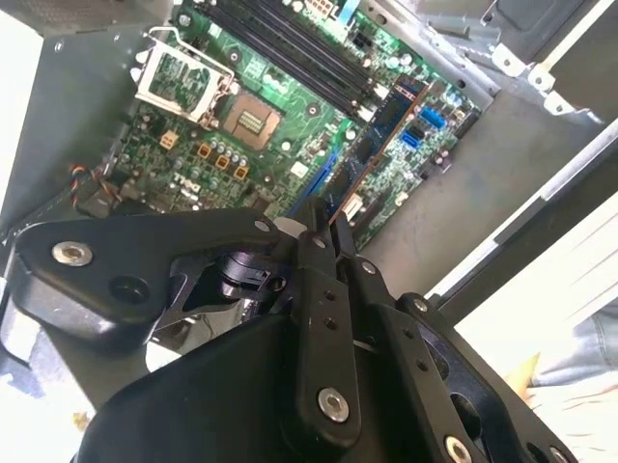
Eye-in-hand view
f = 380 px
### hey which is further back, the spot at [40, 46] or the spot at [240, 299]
the spot at [40, 46]

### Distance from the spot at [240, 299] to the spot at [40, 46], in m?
0.155m

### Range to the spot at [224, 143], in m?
0.340m

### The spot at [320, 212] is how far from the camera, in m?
0.147m

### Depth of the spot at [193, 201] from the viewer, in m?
0.371m

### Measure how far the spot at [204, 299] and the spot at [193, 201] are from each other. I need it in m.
0.285m

